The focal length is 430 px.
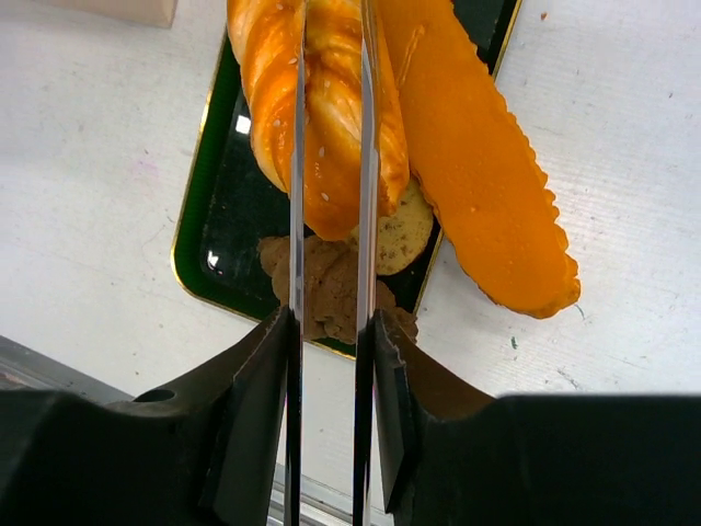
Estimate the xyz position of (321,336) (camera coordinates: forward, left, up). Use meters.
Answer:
(0.271, 0.018, -0.042)

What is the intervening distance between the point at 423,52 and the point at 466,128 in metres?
0.05

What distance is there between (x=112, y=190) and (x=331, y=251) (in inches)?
8.58

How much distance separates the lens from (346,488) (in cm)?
32.2

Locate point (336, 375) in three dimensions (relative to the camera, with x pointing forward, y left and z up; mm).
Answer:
(317, 10, -78)

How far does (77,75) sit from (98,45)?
30mm

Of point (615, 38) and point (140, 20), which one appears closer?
point (615, 38)

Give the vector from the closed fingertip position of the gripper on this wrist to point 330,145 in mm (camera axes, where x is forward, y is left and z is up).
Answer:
(6, 1, 62)

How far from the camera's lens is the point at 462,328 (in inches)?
11.47

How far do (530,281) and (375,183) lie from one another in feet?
0.39

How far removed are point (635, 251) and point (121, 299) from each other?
38.3 cm

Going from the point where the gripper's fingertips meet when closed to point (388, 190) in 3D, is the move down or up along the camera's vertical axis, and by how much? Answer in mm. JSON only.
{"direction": "up", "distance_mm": 46}

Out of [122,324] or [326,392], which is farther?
[122,324]

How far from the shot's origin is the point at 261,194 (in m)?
0.31

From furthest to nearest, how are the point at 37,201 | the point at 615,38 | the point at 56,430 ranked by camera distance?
1. the point at 37,201
2. the point at 615,38
3. the point at 56,430

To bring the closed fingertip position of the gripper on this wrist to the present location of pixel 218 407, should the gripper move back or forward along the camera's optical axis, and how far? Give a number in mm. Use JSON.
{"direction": "back", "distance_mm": 82}

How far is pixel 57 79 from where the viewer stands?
354mm

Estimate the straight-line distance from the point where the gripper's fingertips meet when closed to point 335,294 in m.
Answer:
0.10

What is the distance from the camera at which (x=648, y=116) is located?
254 millimetres

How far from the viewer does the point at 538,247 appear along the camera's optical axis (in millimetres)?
217

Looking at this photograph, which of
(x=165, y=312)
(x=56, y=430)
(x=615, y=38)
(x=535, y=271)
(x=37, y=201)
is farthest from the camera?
(x=37, y=201)

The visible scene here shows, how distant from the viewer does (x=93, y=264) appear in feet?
1.19

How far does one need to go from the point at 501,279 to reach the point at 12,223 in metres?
0.41

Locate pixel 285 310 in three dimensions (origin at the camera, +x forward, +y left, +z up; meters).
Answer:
(0.138, 0.021, -0.013)

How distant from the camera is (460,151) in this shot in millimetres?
229

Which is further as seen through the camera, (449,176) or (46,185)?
(46,185)

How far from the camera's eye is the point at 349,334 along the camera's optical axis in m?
0.26
